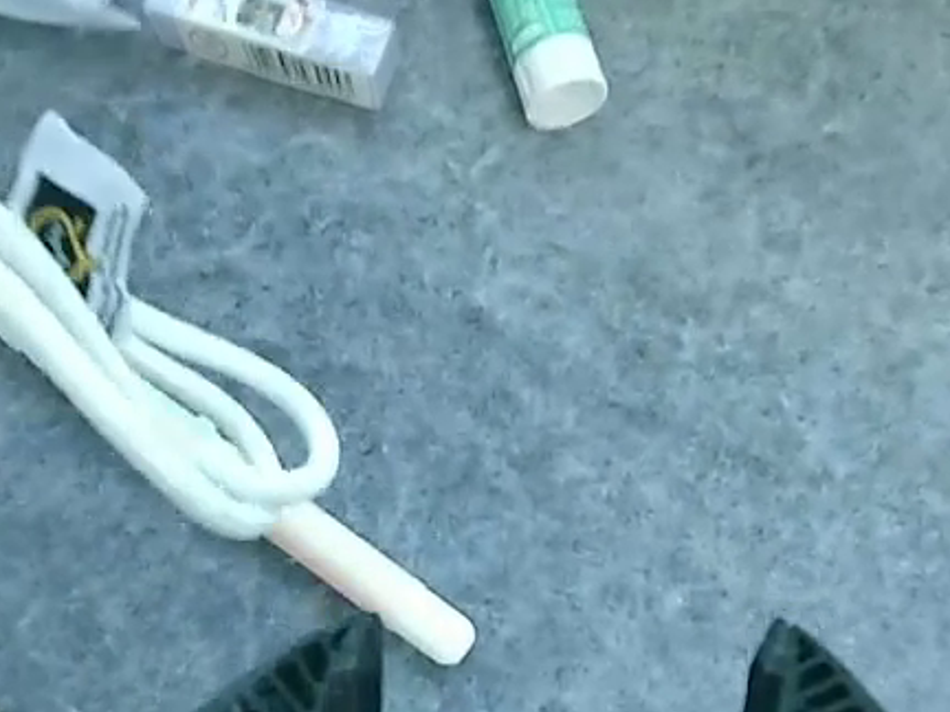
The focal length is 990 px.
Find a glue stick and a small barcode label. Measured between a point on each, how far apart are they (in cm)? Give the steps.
Glue stick: pixel (528, 12), depth ≈ 23.0 cm
Small barcode label: pixel (267, 31), depth ≈ 23.4 cm
Offset across the image ≈ 6.1 cm
Depth offset = 23.4 - 23.0 = 0.4 cm
Distance = sqrt(offset across the image^2 + depth offset^2) = sqrt(6.1^2 + 0.4^2) = 6.1 cm
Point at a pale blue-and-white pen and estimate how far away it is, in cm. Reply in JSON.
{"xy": [379, 587], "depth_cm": 20.8}
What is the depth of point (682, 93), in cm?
24.3
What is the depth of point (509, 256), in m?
0.234
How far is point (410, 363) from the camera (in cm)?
22.8
